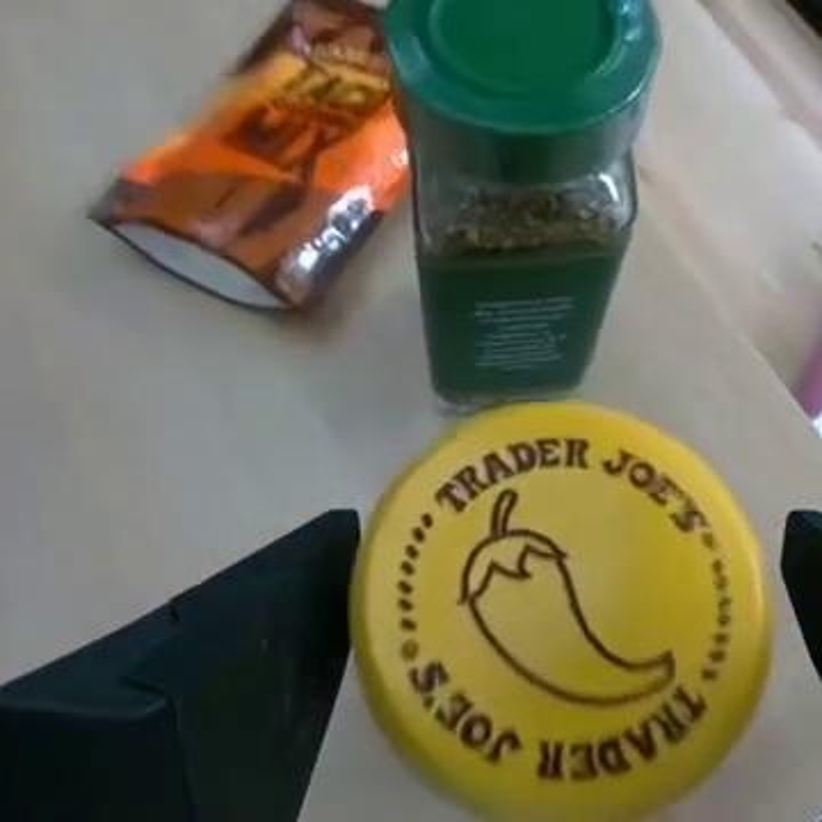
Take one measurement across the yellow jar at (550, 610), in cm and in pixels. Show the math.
Actual size ≈ 4.6 cm
Edge pixels: (350, 610), (770, 610)
Size in pixels = 770 - 350 = 420 px
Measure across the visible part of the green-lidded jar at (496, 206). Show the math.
Actual size ≈ 4.2 cm
Edge pixels: (412, 206), (635, 206)
Size in pixels = 635 - 412 = 223 px
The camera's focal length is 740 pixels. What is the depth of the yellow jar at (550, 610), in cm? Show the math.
Distance from the camera = focal length · actual size / size in pixels = 740 · 4.6 / 420 = 8.1 cm
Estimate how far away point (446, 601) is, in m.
0.080
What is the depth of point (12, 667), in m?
0.313
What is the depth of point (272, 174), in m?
0.214
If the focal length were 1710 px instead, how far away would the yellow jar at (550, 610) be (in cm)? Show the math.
Distance from the camera = focal length · actual size / size in pixels = 1710 · 4.6 / 420 = 18.7 cm
